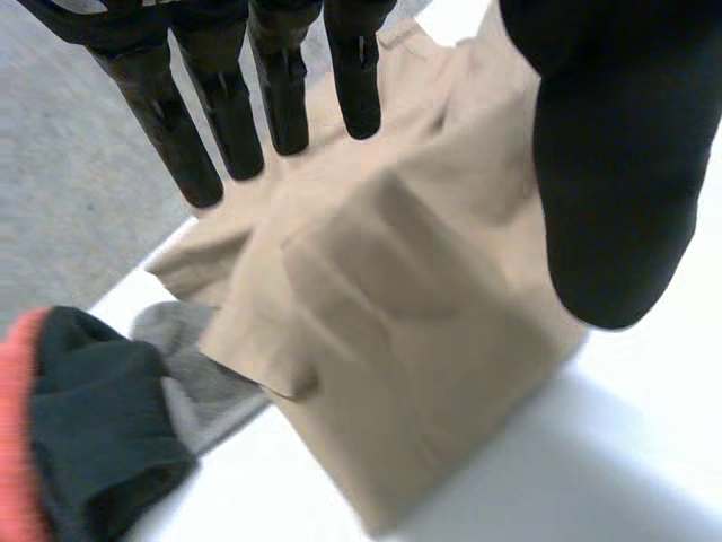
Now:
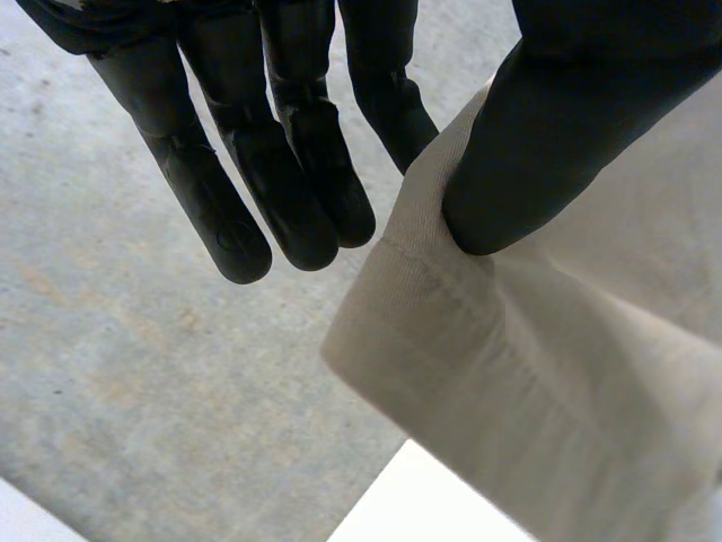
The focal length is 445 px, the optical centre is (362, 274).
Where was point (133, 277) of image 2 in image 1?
out of view
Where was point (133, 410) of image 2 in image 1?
out of view
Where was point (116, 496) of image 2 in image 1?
out of view
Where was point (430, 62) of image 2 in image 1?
out of view
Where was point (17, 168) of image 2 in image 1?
out of view
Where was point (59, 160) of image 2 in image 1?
out of view
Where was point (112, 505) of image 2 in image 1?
out of view
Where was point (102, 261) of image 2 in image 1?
out of view
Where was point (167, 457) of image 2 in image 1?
out of view
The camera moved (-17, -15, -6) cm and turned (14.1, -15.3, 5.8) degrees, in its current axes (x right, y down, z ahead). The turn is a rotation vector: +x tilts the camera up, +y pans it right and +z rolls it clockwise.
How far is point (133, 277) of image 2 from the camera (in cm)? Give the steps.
In image 1: out of view, so can't triangulate
Estimated depth: about 66.5 cm
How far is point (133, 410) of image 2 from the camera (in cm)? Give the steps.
In image 1: out of view, so can't triangulate
Estimated depth: about 66.0 cm
